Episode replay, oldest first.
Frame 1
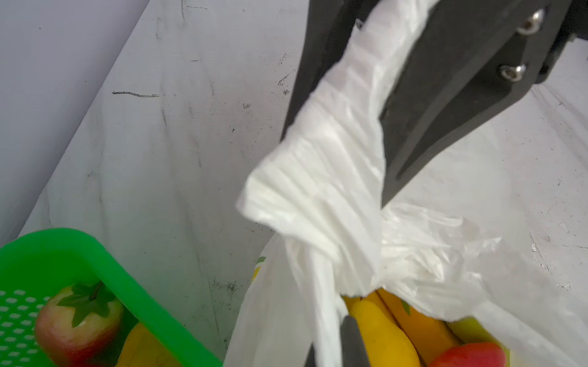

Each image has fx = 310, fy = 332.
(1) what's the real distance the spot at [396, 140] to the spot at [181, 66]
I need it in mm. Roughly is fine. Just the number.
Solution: 468
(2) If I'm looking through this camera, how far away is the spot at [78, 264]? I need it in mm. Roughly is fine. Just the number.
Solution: 294
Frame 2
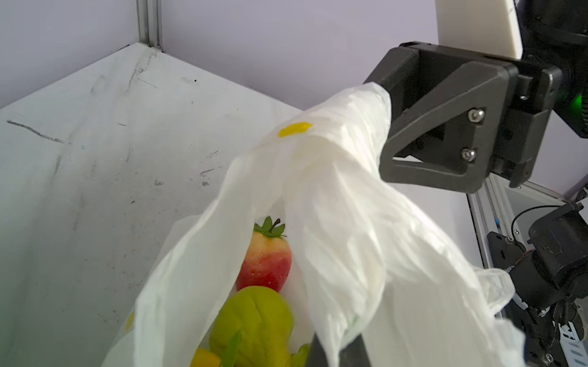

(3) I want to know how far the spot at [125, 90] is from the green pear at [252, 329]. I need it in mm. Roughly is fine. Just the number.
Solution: 434
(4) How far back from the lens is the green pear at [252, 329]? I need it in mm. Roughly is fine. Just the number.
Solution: 279
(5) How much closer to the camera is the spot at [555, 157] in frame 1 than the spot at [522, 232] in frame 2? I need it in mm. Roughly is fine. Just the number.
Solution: 222
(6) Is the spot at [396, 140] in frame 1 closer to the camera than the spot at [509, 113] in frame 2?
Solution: yes
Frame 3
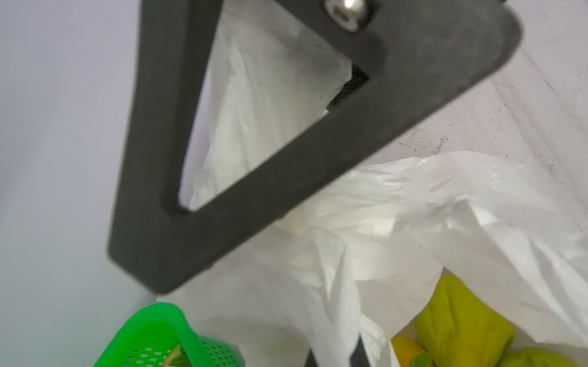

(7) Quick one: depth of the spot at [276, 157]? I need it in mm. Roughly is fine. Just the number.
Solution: 61
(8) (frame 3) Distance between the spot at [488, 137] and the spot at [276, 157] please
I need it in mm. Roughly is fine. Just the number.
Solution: 313
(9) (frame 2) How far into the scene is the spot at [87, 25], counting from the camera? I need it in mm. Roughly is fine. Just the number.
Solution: 550
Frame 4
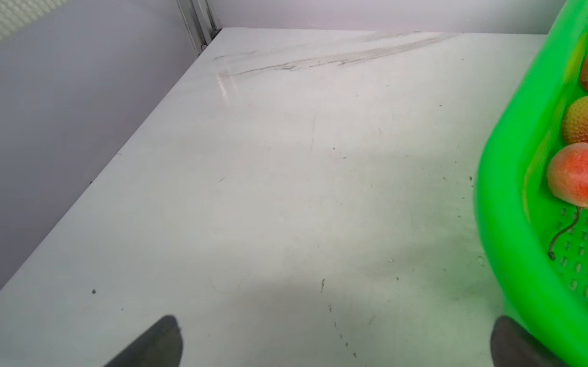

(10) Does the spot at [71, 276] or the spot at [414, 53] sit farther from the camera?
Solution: spot at [414, 53]
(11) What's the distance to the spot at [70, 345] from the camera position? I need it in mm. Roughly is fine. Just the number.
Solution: 206
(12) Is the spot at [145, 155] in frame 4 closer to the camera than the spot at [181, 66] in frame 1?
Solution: yes
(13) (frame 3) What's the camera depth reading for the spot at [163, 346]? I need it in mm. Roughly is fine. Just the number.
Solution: 369
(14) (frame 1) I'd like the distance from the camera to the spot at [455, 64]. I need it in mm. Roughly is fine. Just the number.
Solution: 56
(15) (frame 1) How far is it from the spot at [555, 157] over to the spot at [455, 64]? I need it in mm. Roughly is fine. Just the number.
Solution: 368
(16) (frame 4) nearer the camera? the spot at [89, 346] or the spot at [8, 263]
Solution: spot at [89, 346]
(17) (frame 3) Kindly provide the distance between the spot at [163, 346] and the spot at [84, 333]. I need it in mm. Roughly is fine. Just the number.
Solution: 144
